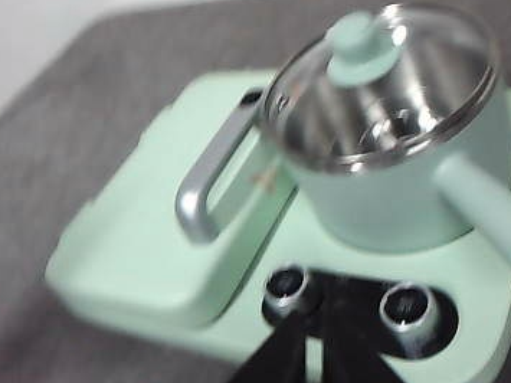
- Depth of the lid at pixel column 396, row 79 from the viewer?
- 429 mm.
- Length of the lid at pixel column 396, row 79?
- I'd say 149 mm.
